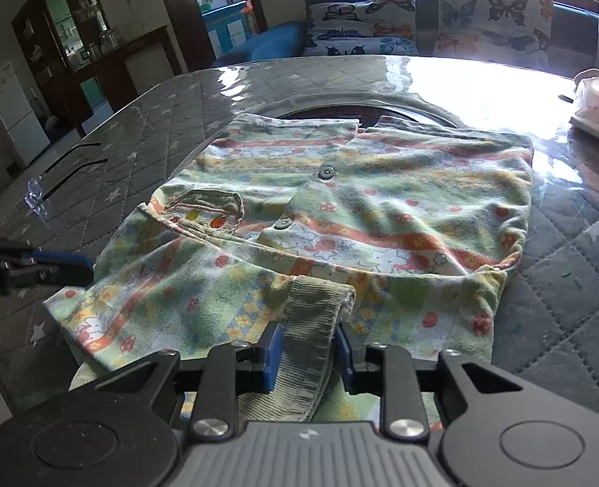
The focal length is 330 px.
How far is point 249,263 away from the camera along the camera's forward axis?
197 mm

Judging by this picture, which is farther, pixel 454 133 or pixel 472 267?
pixel 454 133

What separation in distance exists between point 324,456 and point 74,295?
25.7cm

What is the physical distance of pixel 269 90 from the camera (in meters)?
0.490

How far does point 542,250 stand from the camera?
0.610 feet

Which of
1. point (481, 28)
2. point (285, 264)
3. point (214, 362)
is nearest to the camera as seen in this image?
point (214, 362)

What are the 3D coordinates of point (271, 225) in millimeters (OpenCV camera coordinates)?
(-22, -14, 259)

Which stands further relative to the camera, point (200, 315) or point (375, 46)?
point (375, 46)

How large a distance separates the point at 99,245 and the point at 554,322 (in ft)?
1.272

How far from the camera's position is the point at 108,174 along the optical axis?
0.421 metres

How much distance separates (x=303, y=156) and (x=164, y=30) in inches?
114.55

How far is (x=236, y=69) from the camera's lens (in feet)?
2.123

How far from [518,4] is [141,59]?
3029mm

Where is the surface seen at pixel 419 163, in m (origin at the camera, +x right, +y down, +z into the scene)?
(0.105, -0.071, 0.277)

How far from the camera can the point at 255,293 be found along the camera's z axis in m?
0.183

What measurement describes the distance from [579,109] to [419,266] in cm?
30.6

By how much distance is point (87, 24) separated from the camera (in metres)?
2.566

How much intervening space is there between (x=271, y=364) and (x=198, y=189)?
240 mm

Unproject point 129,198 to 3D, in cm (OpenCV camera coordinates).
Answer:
(-19.7, -5.2, 35.0)

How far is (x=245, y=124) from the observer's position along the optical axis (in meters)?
0.391

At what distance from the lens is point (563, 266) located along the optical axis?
0.173 metres

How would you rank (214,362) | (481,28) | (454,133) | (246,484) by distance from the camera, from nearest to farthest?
(246,484)
(214,362)
(454,133)
(481,28)

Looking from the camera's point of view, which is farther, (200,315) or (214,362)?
(200,315)
